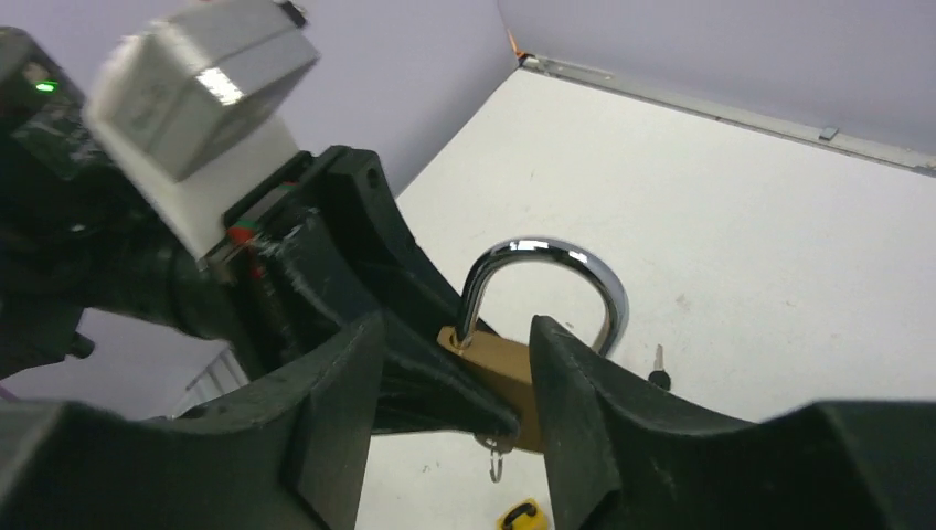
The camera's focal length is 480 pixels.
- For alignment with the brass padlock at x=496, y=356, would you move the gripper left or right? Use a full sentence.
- The side of the gripper that the brass padlock at x=496, y=356 is on is the right.
